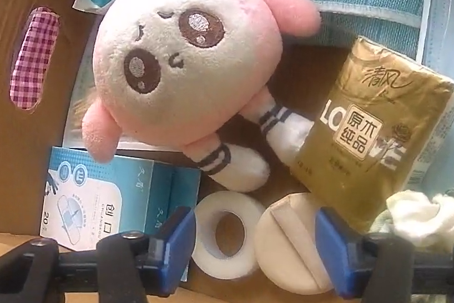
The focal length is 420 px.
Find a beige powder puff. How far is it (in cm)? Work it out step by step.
Location: (295, 247)
Edges: (283, 197), (297, 293)
Span in pixels = sqrt((297 - 283)**2 + (293 - 197)**2) = 97 px
Physical span ~ 4.9 cm
Distance from the camera = focal length * physical span / span in pixels = 420 * 4.9 / 97 = 21.2 cm
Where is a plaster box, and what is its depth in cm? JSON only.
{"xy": [115, 197], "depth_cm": 25.8}
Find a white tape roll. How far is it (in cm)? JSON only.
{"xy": [228, 241], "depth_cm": 23.0}
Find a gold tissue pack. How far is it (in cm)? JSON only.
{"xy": [376, 124], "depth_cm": 17.3}
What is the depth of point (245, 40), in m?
0.188
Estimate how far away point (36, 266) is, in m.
0.085
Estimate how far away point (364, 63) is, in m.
0.178
